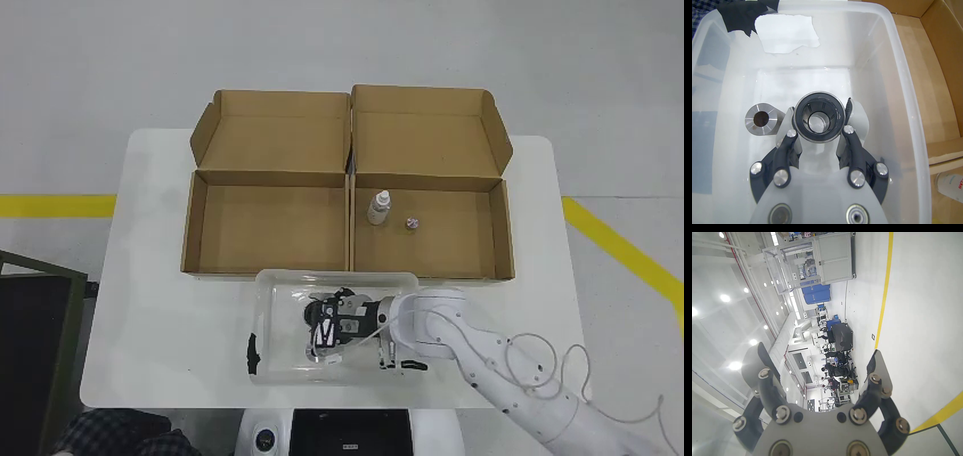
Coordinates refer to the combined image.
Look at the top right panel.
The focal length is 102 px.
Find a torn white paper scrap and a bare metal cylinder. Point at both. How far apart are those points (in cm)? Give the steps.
Torn white paper scrap: at (787, 33), depth ≈ 12.2 cm
Bare metal cylinder: at (760, 122), depth ≈ 12.3 cm
Offset in the image plane ≈ 11.4 cm
Depth offset = 12.3 − 12.2 = 0.1 cm
Total distance = √(offset in the image plane² + depth offset²) = √(11.4² + 0.1²) = 11.4 cm
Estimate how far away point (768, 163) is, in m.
0.073
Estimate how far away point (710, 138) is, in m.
0.154
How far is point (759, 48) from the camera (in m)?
0.140
